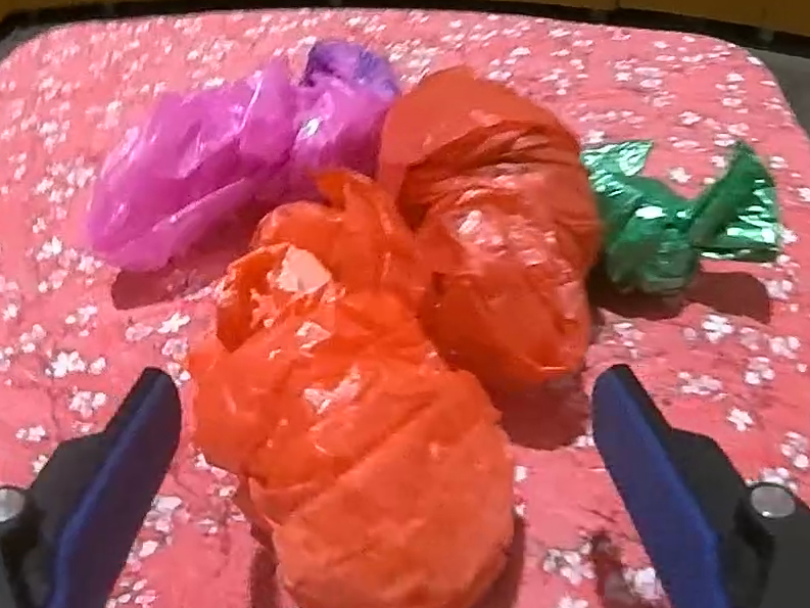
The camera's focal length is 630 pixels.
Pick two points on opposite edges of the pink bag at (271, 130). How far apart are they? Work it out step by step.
Actual span ≈ 12.8 cm
Endpoints: (83, 220), (393, 73)
Span in the image = sqrt((393 - 83)^2 + (220 - 73)^2) = 343 px
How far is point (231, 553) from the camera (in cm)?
14.5
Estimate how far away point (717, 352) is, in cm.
18.8
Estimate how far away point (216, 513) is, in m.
0.154
